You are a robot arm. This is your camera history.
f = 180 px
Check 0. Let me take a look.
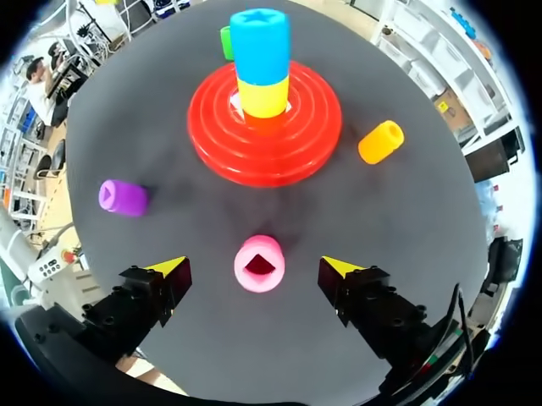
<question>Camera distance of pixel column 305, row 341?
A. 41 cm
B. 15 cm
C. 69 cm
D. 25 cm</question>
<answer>B</answer>
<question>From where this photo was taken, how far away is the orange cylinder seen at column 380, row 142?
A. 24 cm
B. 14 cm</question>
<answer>B</answer>
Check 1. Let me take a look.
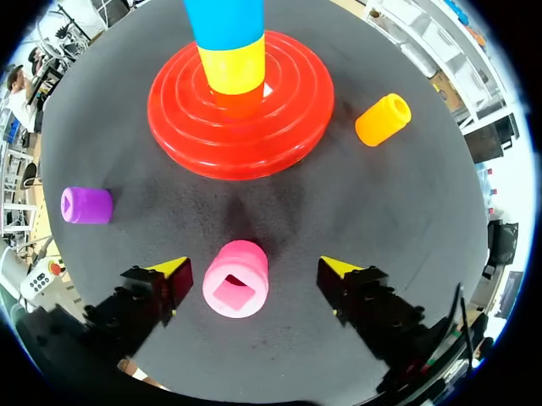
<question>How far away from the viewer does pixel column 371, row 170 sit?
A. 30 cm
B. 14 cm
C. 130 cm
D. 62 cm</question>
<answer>B</answer>
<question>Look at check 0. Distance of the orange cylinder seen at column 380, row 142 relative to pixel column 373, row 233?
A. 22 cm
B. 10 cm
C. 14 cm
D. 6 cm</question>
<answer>B</answer>
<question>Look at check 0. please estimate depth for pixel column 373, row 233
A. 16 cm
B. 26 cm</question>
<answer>A</answer>
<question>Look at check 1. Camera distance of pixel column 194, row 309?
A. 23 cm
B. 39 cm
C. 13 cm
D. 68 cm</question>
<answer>C</answer>
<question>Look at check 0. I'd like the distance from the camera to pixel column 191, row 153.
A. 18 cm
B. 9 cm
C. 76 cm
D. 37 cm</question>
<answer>A</answer>
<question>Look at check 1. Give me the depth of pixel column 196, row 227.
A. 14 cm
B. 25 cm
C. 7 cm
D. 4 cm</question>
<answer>A</answer>
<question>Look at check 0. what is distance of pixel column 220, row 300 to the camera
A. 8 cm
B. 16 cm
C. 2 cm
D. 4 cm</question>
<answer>B</answer>
